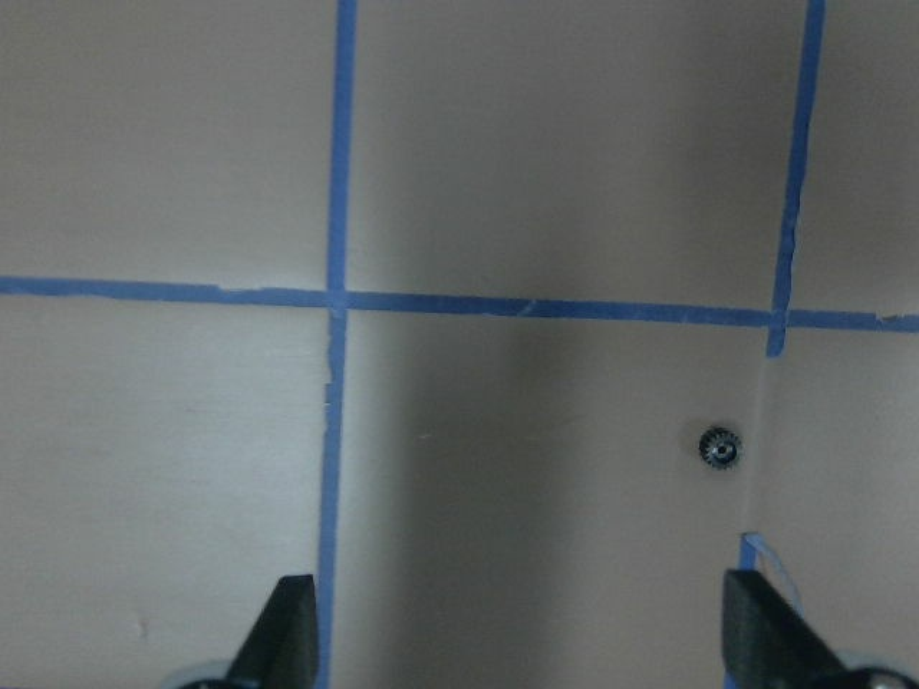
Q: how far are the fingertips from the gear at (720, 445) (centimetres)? 20.9
